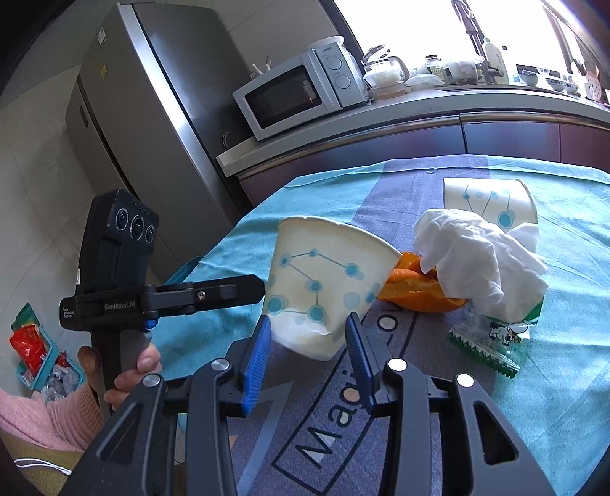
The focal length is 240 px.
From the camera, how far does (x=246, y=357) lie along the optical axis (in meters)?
0.085

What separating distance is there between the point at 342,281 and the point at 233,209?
2.457ft

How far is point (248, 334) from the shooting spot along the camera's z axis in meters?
0.197

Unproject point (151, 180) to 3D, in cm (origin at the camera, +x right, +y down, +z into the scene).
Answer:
(-62.1, -33.5, 74.4)

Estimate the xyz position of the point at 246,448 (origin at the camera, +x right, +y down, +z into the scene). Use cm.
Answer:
(-4.0, 12.1, 11.5)

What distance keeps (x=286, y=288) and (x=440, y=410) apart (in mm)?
100

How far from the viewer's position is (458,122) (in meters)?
0.404

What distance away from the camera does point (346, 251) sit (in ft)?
0.397

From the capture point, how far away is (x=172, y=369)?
0.199m

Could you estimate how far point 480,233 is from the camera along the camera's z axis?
0.336 ft

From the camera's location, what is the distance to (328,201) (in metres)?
0.333

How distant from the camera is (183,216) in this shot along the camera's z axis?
82.7cm

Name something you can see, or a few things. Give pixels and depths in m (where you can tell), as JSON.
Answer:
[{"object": "microwave", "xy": [297, 92], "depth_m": 0.645}, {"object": "fridge", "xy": [153, 115], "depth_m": 0.533}, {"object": "cloth-covered table", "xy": [572, 401]}, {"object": "orange peel", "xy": [416, 290], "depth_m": 0.141}, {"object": "crumpled white tissue", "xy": [480, 260], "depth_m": 0.096}, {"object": "clear green-edged wrapper", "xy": [492, 340]}]

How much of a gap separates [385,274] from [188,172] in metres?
0.763

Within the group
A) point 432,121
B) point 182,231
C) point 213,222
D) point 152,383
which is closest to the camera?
point 152,383

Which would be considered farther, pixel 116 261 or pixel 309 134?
pixel 309 134

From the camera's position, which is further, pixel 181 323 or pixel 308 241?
pixel 181 323

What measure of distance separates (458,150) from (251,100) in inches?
28.65
